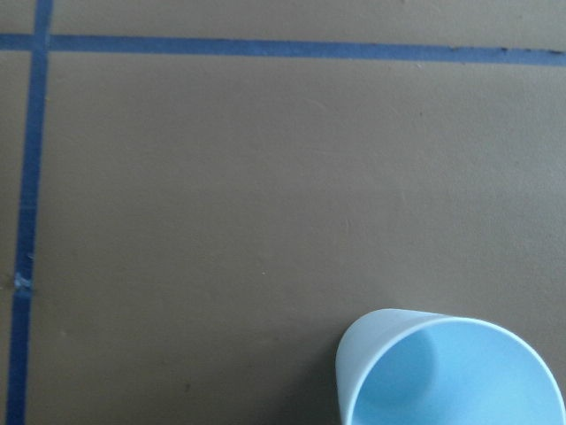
the spot at pixel (159, 231) camera depth (cm)	22.7
camera depth of the spot at pixel (559, 371) (cm)	22.8
the spot at pixel (407, 145) z-depth (cm)	23.7
the spot at pixel (421, 405) depth from viewpoint (cm)	21.8
the spot at pixel (326, 227) distance from viewpoint (cm)	23.1
measured distance the spot at pixel (421, 405) to the spot at pixel (407, 145) (cm)	14.2
depth of the spot at pixel (17, 53) (cm)	23.3
the spot at pixel (383, 19) → the spot at pixel (559, 371) length (cm)	22.4
